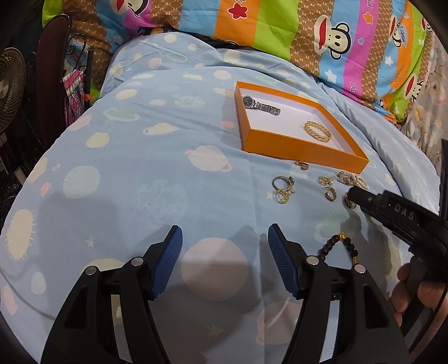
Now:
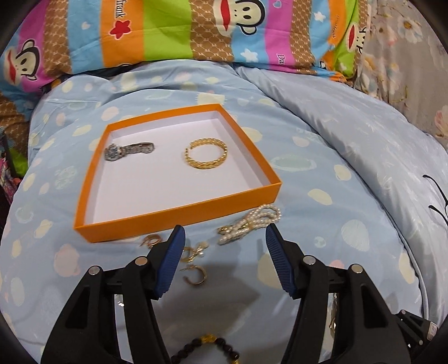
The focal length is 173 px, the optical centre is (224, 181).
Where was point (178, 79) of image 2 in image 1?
[280, 73]
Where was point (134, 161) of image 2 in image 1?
[263, 116]
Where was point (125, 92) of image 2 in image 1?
[232, 64]
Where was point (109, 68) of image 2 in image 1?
[214, 39]
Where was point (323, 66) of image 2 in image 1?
[381, 105]
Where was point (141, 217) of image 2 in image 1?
[308, 143]
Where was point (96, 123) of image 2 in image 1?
[208, 77]
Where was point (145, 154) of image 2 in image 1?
[272, 114]
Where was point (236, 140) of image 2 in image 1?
[333, 132]
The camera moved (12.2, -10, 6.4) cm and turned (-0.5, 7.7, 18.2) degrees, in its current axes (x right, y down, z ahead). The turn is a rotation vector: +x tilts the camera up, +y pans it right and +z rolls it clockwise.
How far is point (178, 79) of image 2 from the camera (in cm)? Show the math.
Same point in image 1: (280, 73)
Lens distortion: too large to triangulate
Depth by eye ~ 39.6 cm
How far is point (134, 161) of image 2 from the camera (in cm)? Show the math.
Same point in image 1: (263, 116)
Lens distortion: too large to triangulate
Depth by eye ~ 21.8 cm
